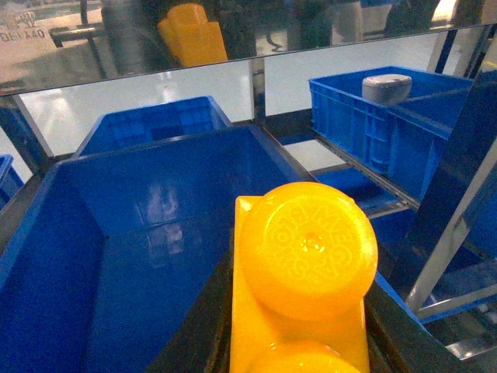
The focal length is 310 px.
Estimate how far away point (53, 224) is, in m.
0.438
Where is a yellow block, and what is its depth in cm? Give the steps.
Pixel: (306, 252)
Endpoints: (234, 276), (372, 281)
Size in the image = √((372 − 234)² + (281 − 276)²) = 138 px
Real size ≈ 3.0 cm
Distance = focal length × real size / size in the image = 310 × 3.0 / 138 = 6.7 cm
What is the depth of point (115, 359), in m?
0.419
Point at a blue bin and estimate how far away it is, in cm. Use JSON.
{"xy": [119, 130], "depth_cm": 94.9}
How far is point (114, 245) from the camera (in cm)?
60.0
